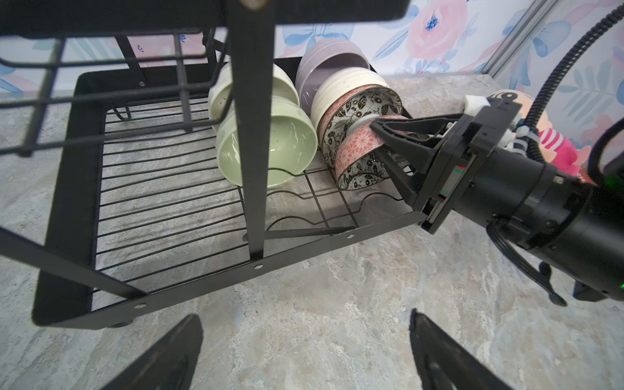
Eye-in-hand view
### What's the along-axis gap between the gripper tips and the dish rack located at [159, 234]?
147 millimetres.

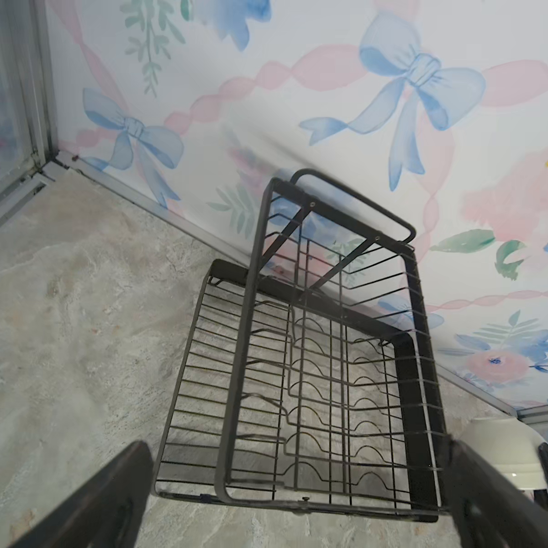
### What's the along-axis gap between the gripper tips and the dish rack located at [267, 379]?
303 millimetres.

